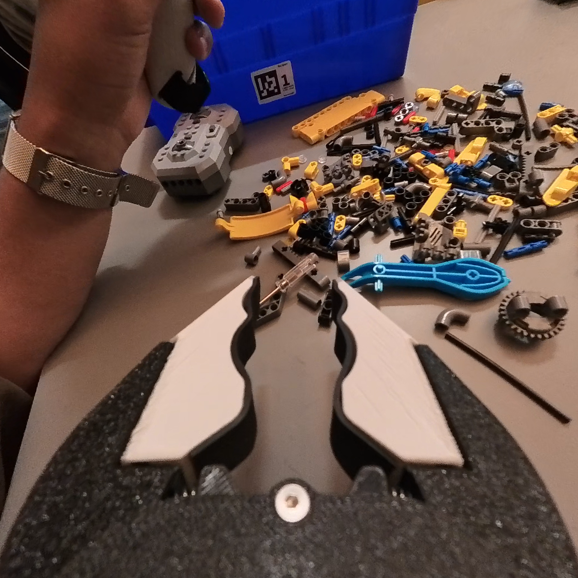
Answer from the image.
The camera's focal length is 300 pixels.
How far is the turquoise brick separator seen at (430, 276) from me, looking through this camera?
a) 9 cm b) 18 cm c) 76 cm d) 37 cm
b)
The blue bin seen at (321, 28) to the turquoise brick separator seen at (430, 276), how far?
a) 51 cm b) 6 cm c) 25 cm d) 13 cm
c)
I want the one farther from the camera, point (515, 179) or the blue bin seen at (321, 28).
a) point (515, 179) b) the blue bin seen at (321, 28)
b)
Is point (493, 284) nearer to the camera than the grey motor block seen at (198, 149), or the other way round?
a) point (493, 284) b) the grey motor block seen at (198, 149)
a)
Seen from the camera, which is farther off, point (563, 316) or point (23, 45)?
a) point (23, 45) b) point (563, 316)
a)
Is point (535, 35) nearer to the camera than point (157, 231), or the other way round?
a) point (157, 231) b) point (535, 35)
a)
